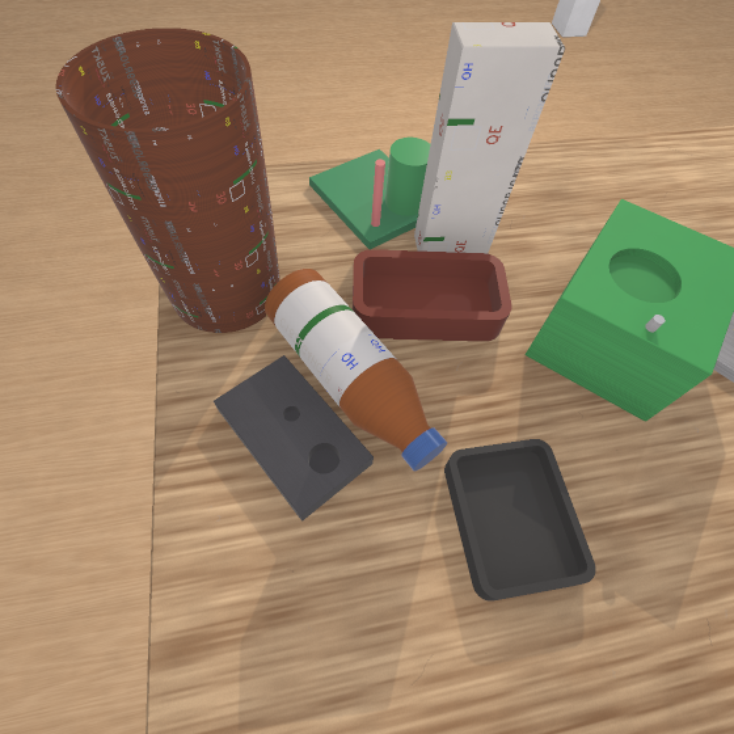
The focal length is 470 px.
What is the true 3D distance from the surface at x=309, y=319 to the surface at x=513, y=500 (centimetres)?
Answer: Around 19 cm
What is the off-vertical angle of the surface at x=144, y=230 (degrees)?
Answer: Around 1°
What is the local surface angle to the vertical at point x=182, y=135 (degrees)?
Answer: Around 0°
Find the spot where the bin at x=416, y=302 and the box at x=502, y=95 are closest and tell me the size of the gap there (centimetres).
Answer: Around 2 cm
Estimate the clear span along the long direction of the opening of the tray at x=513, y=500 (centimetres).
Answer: Around 9 cm
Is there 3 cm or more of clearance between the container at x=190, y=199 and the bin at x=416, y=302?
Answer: Yes
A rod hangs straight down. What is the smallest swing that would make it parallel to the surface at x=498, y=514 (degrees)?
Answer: Around 90°
